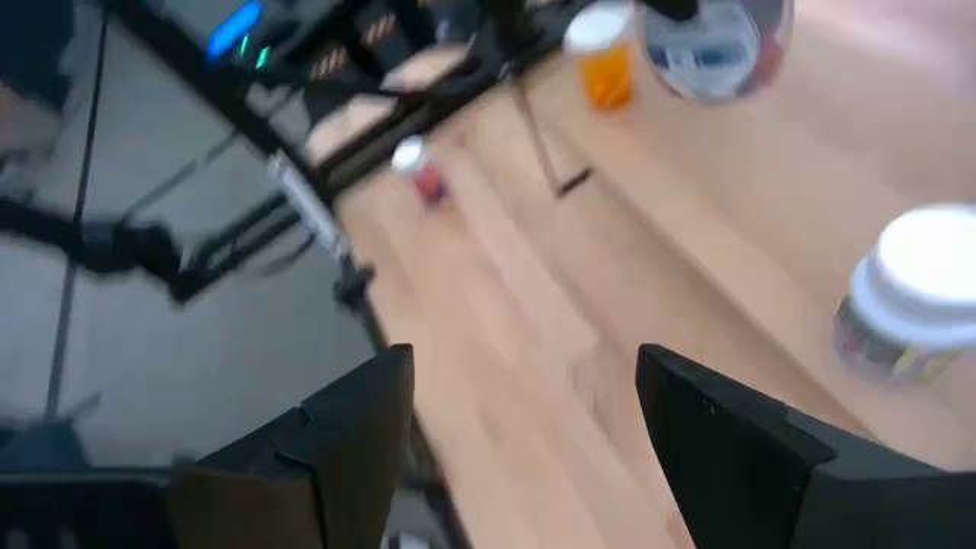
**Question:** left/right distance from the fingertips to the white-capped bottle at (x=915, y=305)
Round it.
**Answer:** Should be 15 cm right.

